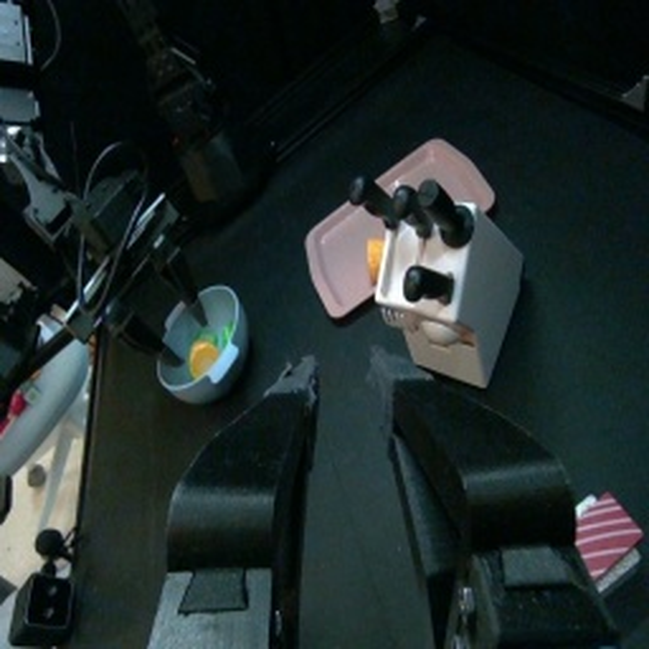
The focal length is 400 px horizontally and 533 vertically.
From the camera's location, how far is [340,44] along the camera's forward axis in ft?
2.713

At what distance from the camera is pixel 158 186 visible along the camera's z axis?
85.0 cm

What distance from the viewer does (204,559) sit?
58mm
